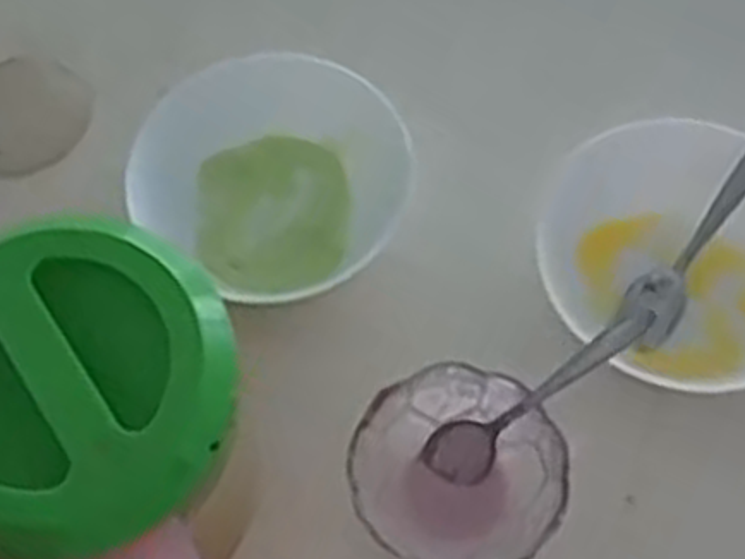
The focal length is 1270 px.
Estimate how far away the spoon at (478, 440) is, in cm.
58.4
